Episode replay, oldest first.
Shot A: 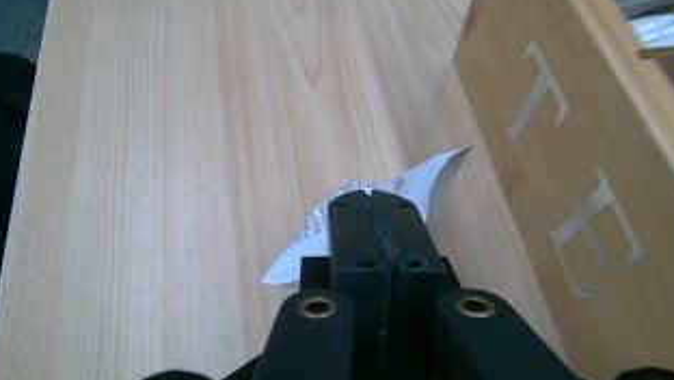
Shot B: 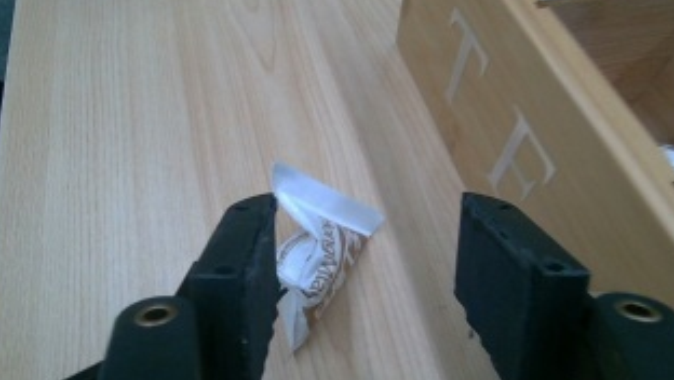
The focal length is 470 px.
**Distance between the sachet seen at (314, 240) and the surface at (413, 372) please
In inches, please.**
Approximately 2.2 inches.

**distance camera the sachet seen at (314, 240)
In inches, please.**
Approximately 6.6 inches.

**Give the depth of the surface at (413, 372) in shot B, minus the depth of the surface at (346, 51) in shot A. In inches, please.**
-2.8 inches.

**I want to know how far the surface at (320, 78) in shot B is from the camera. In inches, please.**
Approximately 9.1 inches.

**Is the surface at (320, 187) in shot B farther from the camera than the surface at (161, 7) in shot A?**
No.

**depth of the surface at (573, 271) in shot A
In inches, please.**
Approximately 5.9 inches.

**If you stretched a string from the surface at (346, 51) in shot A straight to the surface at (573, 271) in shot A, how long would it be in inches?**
Approximately 5.5 inches.

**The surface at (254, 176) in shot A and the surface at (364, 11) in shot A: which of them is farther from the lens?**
The surface at (364, 11) in shot A.

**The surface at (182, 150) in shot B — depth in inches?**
Approximately 8.0 inches.

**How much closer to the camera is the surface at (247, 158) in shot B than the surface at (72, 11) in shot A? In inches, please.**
1.3 inches.

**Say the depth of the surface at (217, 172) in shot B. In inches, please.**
Approximately 7.8 inches.

